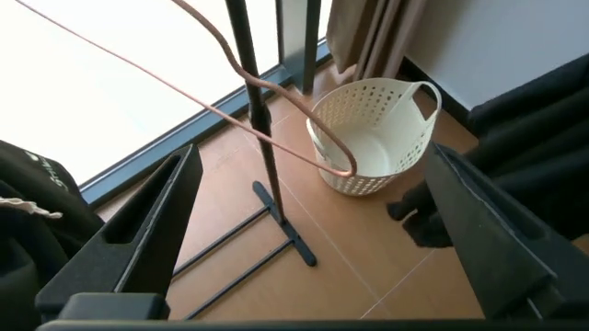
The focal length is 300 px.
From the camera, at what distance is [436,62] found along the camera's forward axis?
1.32 metres

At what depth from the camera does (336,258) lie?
3.885 feet

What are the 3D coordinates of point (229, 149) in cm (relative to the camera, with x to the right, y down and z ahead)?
(-29.3, -7.8, 141.6)

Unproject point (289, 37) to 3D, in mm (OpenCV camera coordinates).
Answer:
(-10, -552, 1283)

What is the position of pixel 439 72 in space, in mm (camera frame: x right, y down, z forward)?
(658, -419, 1331)

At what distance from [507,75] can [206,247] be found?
1328 millimetres

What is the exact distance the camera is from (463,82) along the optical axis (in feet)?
4.15

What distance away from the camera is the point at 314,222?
4.097 ft

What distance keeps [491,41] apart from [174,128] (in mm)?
1342

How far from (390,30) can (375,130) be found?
0.41m

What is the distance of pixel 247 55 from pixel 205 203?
1.01 m

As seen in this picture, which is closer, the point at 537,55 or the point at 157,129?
the point at 537,55

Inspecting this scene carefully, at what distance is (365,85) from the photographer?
115.7 centimetres

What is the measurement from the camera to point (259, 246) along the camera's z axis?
1215 millimetres

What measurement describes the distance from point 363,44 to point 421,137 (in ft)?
1.74

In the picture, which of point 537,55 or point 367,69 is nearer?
point 537,55

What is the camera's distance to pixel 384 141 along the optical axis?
1.32 m

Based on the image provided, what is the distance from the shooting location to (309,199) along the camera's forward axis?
129.4 centimetres

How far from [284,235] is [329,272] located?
0.23 meters

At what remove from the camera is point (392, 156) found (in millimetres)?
1284
